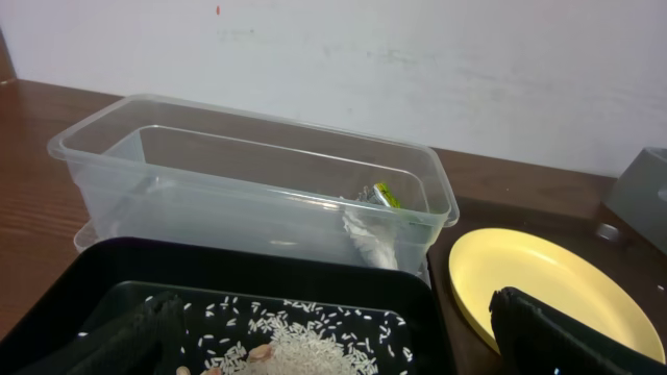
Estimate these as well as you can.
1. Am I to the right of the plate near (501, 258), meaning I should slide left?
No.
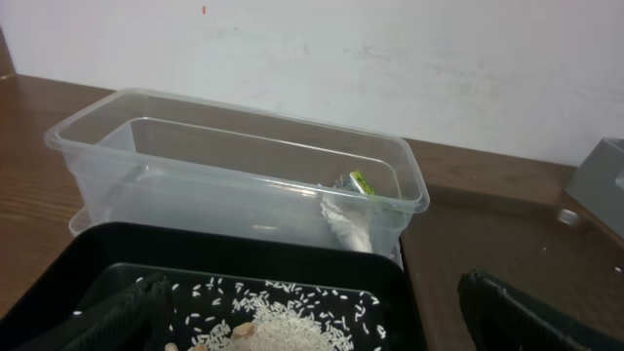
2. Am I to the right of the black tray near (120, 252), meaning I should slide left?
Yes.
